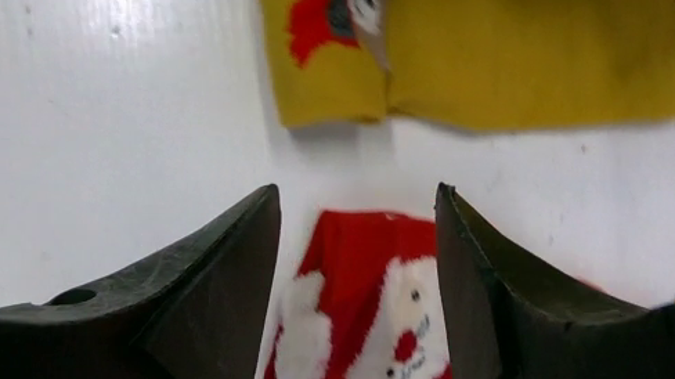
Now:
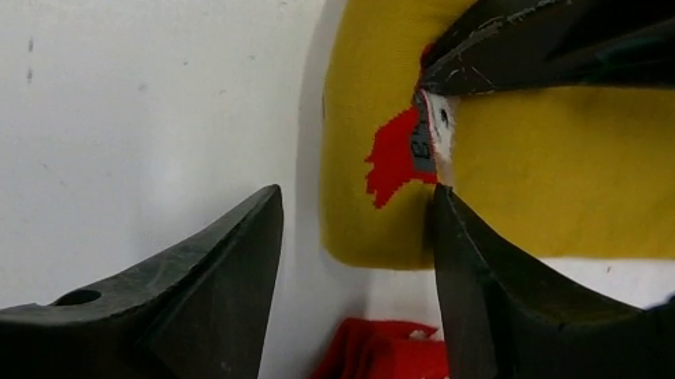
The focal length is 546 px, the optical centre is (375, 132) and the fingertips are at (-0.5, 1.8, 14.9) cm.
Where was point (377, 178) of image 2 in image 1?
[297, 44]
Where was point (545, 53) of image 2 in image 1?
out of view
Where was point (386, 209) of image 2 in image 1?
[309, 69]
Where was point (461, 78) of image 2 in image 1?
out of view
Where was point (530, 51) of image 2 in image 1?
out of view
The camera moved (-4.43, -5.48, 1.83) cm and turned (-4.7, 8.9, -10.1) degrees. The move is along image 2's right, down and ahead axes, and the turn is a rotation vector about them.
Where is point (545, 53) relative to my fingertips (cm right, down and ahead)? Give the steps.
Match in image 1: out of view, so can't triangulate
Depth by eye ≈ 14.2 cm
Right of the camera = (x − centre x) × depth ÷ focal length = (545 − 375) × 14.2 ÷ 546 = 4.4 cm
Down from the camera = (y − centre y) × depth ÷ focal length = (53 − 132) × 14.2 ÷ 546 = -2.1 cm
From the fingertips = (right, down, depth) − fingertips = (4.4, -2.1, 14.2) − (-0.5, 1.8, 14.9) = (4.9, -3.9, -0.7) cm
Between the fingers? no
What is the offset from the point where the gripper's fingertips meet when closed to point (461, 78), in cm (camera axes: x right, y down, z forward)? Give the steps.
Match in image 1: out of view, so can't triangulate
Depth by eye ≈ 15.3 cm
Right of the camera = (x − centre x) × depth ÷ focal length = (461 − 375) × 15.3 ÷ 546 = 2.4 cm
Down from the camera = (y − centre y) × depth ÷ focal length = (78 − 132) × 15.3 ÷ 546 = -1.5 cm
From the fingertips = (right, down, depth) − fingertips = (2.4, -1.5, 15.3) − (-0.5, 1.8, 14.9) = (2.9, -3.3, 0.4) cm
Between the fingers? no
